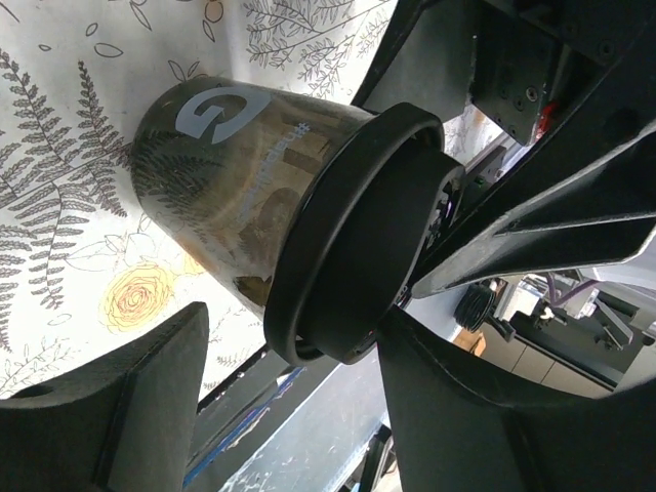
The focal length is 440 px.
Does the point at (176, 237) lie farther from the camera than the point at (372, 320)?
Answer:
Yes.
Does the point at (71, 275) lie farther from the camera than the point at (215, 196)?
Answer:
Yes.
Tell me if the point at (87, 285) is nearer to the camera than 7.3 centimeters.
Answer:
No.
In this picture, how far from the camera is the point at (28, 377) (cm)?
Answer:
17.2 centimeters.
